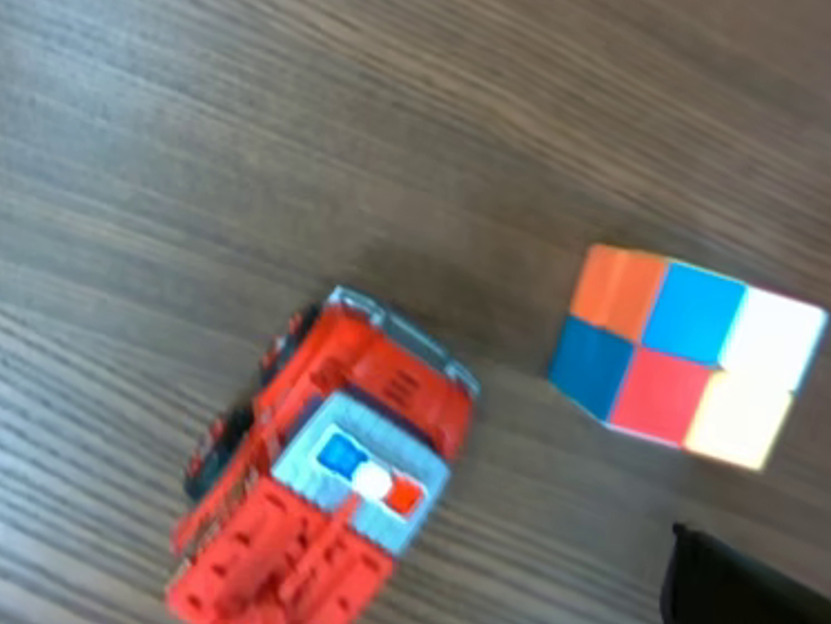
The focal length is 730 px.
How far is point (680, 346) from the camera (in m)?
0.198
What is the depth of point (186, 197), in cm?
23.6
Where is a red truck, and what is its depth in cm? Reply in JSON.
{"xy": [317, 471], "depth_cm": 18.1}
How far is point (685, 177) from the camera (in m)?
0.240
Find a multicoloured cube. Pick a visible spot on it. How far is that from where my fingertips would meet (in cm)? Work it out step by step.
Where the fingertips would meet: pixel (314, 565), depth ≈ 9.5 cm
Multicoloured cube: pixel (685, 344), depth ≈ 19.8 cm
Ahead = object depth − fingertip depth = 19.8 − 9.5 = 10.3 cm
Right of the fingertips ≈ 10.1 cm
Down from the fingertips ≈ -2.4 cm
Total distance = √(ahead² + right² + down²) = √(10.3² + 10.1² + (-2.4)²) = 14.6 cm
